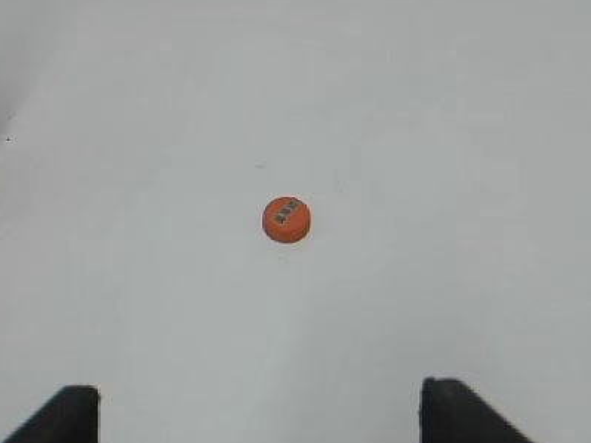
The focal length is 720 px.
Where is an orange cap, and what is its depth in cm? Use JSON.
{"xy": [288, 218], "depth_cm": 42.1}
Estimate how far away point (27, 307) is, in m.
0.394
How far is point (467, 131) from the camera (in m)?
0.477
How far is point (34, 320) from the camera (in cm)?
38.9
